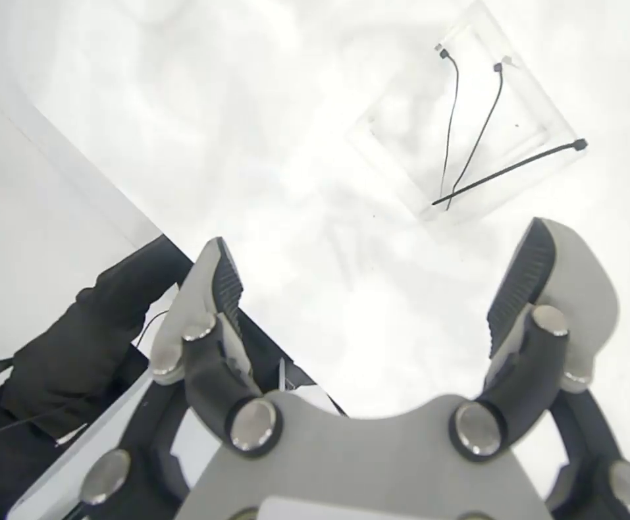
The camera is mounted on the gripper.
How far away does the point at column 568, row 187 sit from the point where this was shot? Approx. 6.3 inches.
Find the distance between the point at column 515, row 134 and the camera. Approx. 6.2 inches.
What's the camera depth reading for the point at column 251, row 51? Approx. 7.7 inches.
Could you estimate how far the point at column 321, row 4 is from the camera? Approx. 6.5 inches.
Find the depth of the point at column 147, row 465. Approx. 3.1 inches.
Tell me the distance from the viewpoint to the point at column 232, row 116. Approx. 9.0 inches.
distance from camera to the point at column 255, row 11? Approx. 7.2 inches.
